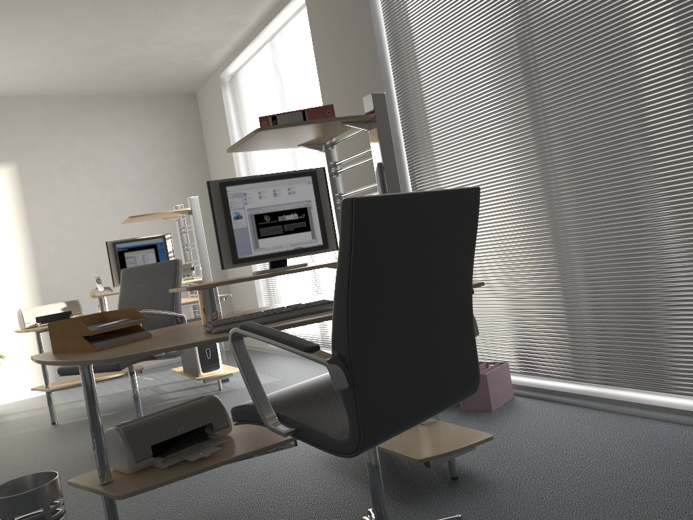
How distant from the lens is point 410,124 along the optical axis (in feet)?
12.5

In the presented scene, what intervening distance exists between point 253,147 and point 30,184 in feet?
14.1

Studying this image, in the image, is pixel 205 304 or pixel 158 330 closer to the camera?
pixel 205 304

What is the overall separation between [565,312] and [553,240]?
363 mm

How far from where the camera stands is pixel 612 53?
256cm

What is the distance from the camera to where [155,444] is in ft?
7.30

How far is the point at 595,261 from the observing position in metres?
2.80

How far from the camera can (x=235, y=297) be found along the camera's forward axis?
22.6ft

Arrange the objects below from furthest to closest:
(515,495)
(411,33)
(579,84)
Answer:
(411,33) → (579,84) → (515,495)

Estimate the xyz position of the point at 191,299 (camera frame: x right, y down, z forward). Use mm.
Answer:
(-1244, 318, 4828)

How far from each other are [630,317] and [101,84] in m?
5.49

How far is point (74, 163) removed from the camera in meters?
6.25

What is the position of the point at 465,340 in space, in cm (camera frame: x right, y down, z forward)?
(33, 22, 166)

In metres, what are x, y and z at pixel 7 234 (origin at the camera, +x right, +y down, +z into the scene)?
(-3.33, -0.25, 5.90)

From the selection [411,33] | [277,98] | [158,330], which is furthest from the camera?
[277,98]

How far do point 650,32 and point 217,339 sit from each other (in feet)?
6.82

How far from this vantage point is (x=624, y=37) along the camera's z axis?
8.23ft

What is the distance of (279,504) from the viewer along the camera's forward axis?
7.63 ft

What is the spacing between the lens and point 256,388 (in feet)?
5.23

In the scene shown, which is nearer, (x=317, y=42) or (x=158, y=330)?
(x=158, y=330)

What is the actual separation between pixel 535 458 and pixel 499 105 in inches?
70.2

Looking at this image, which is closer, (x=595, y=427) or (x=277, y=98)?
(x=595, y=427)

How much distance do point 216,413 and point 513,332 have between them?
1.74 metres
